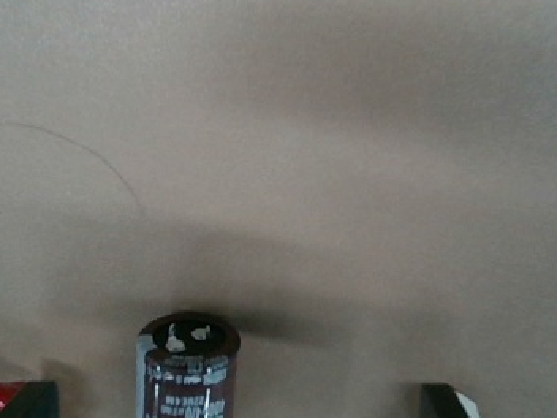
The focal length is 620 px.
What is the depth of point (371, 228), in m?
0.182
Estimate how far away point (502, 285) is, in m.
0.184
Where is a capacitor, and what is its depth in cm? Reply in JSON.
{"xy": [185, 352], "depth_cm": 17.4}
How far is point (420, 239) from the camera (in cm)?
18.2
